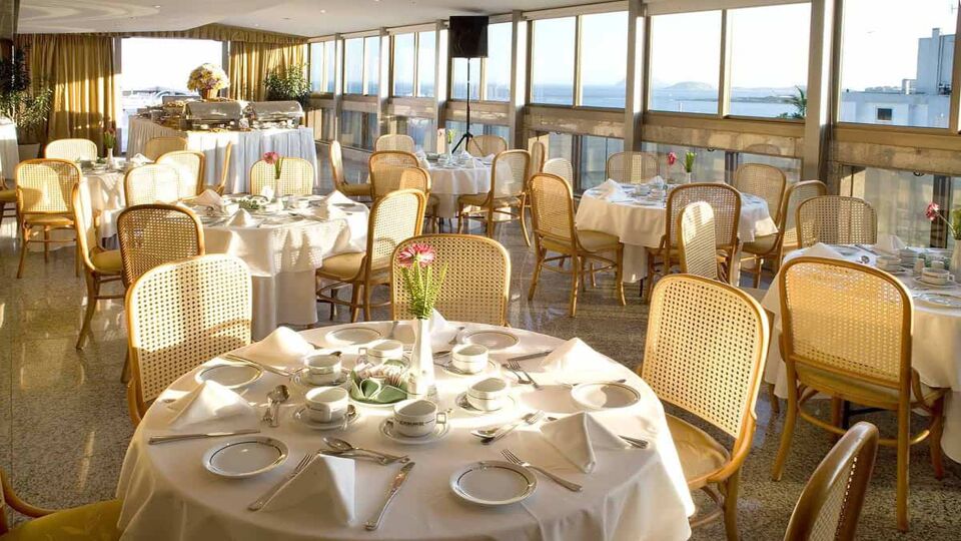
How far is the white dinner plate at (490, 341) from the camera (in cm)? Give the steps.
Edges: (462, 339), (519, 339)
True span ≈ 18.1 cm
Span in pixels = 519 - 462 = 57 px
Focal length ≈ 850 px
Depth = focal length × true span / span in pixels = 850 × 18.1 / 57 = 269.9 cm
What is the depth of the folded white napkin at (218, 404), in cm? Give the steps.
Edges: (169, 420), (254, 407)
True span ≈ 20.4 cm
Span in pixels = √((254 - 169)² + (420 - 407)²) = 86 px
Depth = focal length × true span / span in pixels = 850 × 20.4 / 86 = 201.6 cm
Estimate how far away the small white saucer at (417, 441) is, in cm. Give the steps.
Edges: (379, 429), (448, 434)
True span ≈ 15.7 cm
Span in pixels = √((448 - 379)² + (434 - 429)²) = 69 px
Depth = focal length × true span / span in pixels = 850 × 15.7 / 69 = 193.4 cm
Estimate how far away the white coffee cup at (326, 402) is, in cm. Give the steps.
Edges: (303, 404), (350, 404)
True span ≈ 10.9 cm
Span in pixels = 350 - 303 = 47 px
Depth = focal length × true span / span in pixels = 850 × 10.9 / 47 = 197.1 cm
